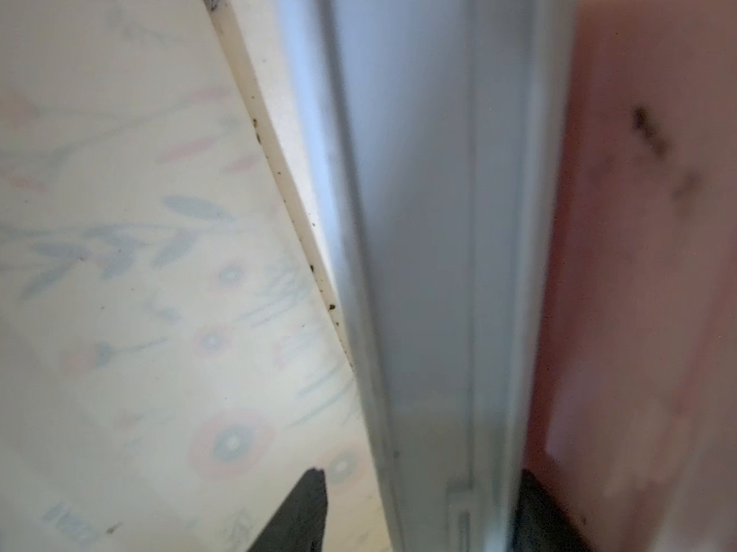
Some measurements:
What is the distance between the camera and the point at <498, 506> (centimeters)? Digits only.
7.7
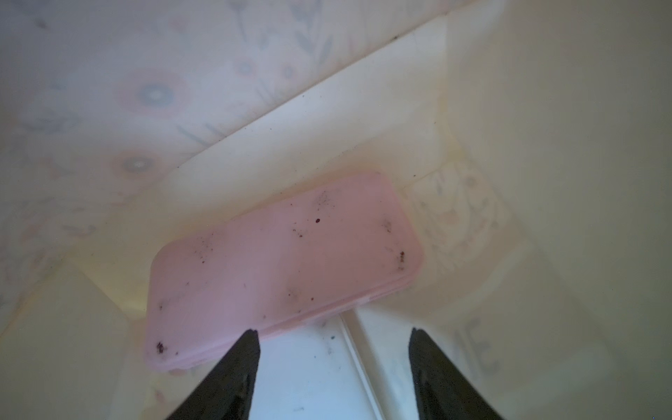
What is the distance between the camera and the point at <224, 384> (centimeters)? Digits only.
6.8
